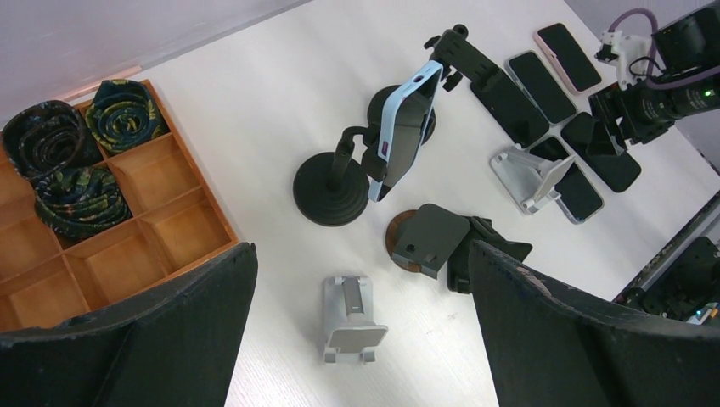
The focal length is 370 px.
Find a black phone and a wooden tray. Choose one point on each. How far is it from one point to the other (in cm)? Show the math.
Black phone: at (528, 71), depth ≈ 66.6 cm
Wooden tray: at (66, 277), depth ≈ 44.2 cm
Gap across the image ≈ 74.0 cm
Depth gap = 66.6 - 44.2 = 22.4 cm
Total distance = √(gap across the image² + depth gap²) = √(74.0² + 22.4²) = 77.3 cm
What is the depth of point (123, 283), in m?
0.453
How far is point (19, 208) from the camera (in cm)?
43.4
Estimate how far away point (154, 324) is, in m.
0.078
